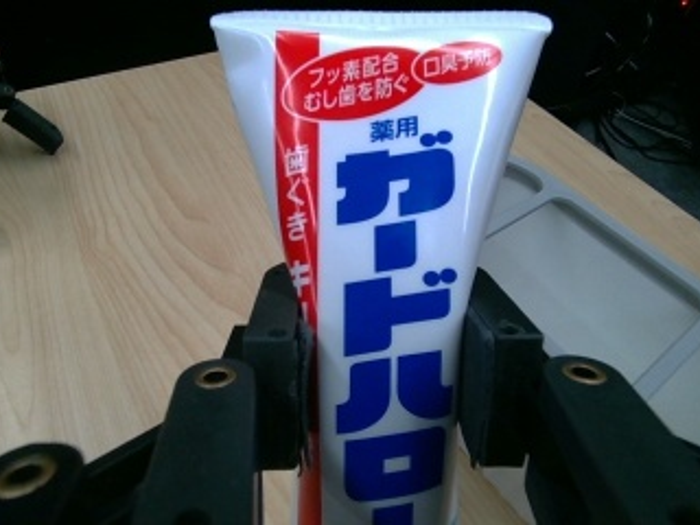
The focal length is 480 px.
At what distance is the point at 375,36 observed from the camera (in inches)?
2.66

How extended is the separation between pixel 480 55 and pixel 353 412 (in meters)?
0.060

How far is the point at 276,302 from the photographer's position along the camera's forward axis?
82mm

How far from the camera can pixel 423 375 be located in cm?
8.2

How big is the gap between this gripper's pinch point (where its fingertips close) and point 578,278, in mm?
139

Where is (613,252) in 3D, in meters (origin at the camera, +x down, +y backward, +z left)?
(-0.004, -0.207, -0.113)

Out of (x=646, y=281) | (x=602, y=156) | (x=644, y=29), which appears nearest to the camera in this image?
(x=646, y=281)

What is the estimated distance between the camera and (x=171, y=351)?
26.9 cm

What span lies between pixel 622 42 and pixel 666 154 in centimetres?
38.7

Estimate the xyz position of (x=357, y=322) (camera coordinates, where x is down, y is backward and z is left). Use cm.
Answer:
(1.0, -7.9, -0.1)

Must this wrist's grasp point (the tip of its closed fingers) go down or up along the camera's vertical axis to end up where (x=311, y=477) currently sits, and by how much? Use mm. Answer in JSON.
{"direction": "down", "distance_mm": 33}

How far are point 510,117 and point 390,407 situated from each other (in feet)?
0.170

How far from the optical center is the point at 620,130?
1.636 m

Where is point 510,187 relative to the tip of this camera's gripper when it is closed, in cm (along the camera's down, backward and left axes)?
(-4.2, -11.3, -7.0)

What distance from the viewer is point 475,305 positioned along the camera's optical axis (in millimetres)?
82

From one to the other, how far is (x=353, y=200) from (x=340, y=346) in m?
0.025

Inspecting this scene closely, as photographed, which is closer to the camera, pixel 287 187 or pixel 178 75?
pixel 287 187

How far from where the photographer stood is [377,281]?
78mm

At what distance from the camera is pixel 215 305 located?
29.1 centimetres

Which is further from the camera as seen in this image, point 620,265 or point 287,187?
point 620,265

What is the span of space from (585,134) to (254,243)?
158.9 cm

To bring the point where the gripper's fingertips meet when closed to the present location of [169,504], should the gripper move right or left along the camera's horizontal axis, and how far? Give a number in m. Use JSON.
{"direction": "left", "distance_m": 0.023}

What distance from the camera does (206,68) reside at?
18.02 inches

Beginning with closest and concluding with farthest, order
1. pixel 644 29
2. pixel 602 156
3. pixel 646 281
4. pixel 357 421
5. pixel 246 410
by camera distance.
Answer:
1. pixel 246 410
2. pixel 357 421
3. pixel 646 281
4. pixel 602 156
5. pixel 644 29

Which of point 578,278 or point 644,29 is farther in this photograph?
point 644,29

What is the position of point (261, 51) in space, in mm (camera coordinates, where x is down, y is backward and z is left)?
(-30, -68, 13)

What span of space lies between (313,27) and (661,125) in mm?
1968
